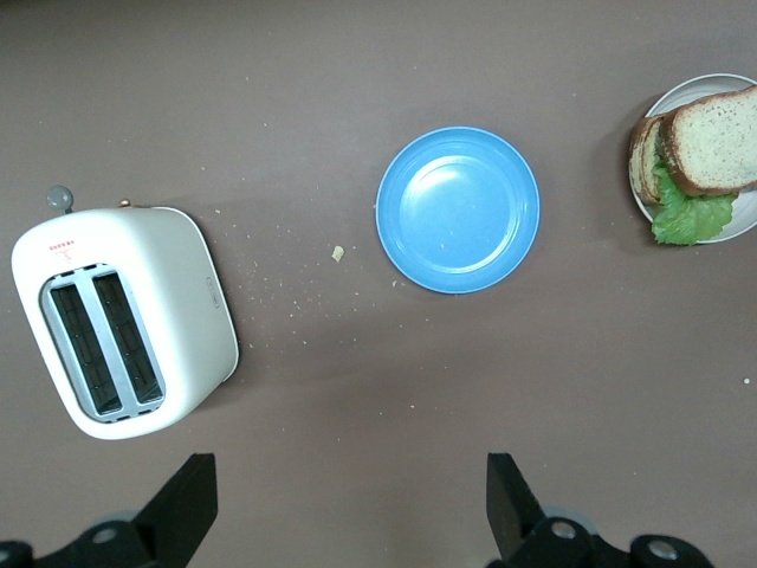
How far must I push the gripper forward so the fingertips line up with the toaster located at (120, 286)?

28.9 centimetres.

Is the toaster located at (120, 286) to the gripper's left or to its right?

Left.

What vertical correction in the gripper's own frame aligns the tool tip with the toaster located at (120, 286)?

Up 3.9 centimetres.

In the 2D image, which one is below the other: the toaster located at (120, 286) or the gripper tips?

The gripper tips.

